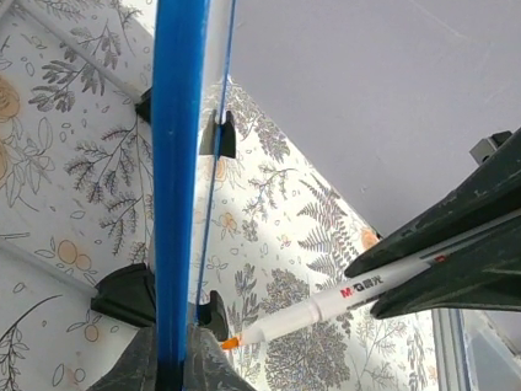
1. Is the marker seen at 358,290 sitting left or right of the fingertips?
right
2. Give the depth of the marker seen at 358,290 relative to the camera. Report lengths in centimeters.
17.9
